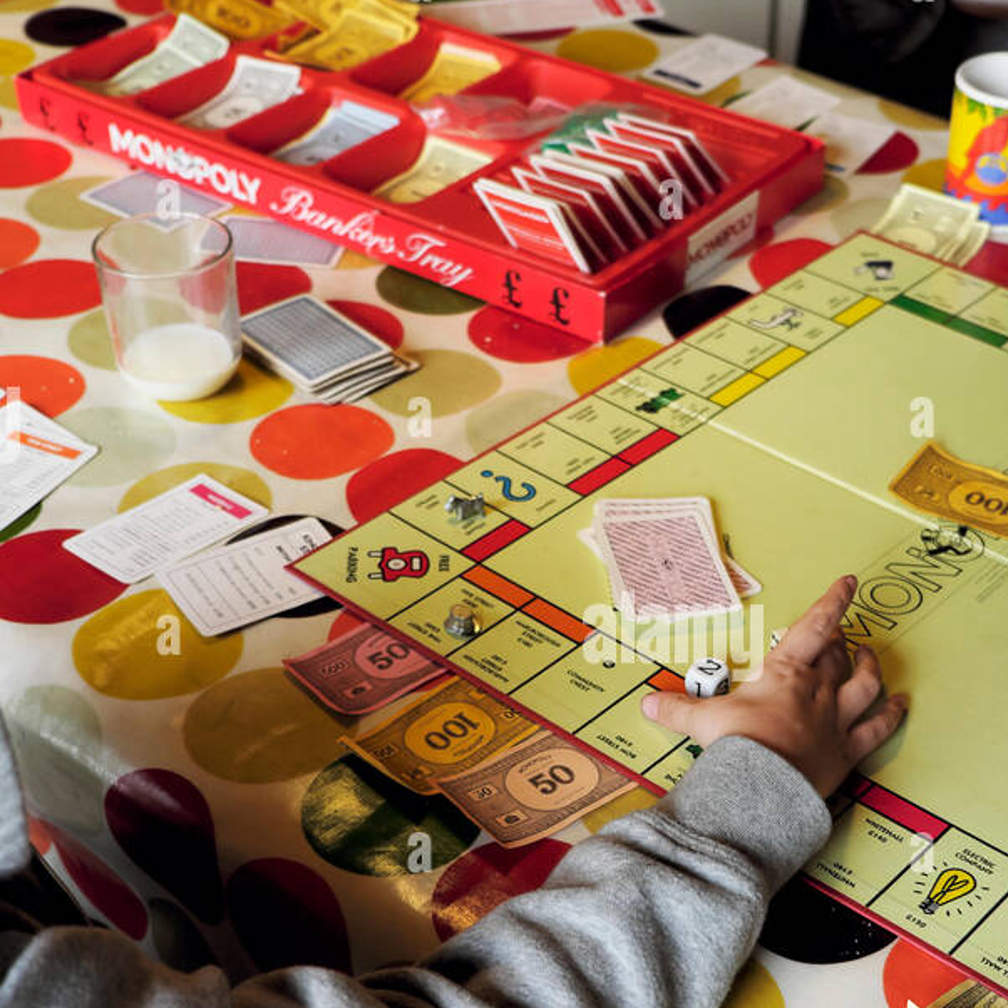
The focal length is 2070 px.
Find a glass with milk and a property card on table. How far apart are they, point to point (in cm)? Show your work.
Glass with milk: at (171, 303), depth ~ 99.0 cm
Property card on table: at (164, 529), depth ~ 91.6 cm
Difference across the image ~ 11.6 cm
Depth difference = 99.0 - 91.6 = 7.4 cm
Distance = sqrt(difference across the image**2 + depth difference**2) = sqrt(11.6**2 + 7.4**2) = 13.8 cm
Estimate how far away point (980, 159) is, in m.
1.128
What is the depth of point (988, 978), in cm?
73.7
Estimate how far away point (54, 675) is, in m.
0.848
